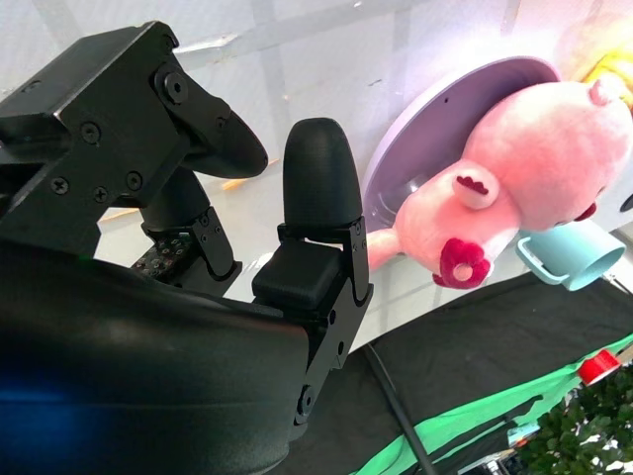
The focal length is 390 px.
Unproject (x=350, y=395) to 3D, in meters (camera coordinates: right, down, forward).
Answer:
(0.073, 0.362, 0.909)

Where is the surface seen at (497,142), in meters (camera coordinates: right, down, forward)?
(0.123, -0.068, 0.267)

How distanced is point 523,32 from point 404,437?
803mm

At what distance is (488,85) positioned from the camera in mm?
284

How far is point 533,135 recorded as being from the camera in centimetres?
25.2

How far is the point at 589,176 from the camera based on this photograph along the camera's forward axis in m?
0.254

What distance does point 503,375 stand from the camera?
0.840 metres

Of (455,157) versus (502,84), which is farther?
(455,157)

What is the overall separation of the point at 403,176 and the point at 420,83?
80 mm

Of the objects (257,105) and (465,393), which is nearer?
(257,105)

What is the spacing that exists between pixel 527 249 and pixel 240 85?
409mm

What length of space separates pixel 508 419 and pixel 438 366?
0.334 m

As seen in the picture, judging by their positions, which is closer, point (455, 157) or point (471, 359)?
point (455, 157)

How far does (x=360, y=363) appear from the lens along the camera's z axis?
0.941m

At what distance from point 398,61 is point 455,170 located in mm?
86

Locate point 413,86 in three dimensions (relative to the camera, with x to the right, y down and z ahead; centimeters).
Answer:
(7.0, -11.4, 28.9)

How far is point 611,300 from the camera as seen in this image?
91.8 cm

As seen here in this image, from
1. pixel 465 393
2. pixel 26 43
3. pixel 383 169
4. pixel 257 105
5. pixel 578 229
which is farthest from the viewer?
pixel 465 393

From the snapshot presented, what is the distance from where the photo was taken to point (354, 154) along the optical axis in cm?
31.2

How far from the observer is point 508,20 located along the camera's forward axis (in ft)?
0.925

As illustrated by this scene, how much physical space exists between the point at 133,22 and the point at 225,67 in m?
0.050

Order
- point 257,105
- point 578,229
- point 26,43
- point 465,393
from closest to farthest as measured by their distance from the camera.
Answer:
point 26,43 → point 257,105 → point 578,229 → point 465,393

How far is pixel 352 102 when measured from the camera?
27.5 cm
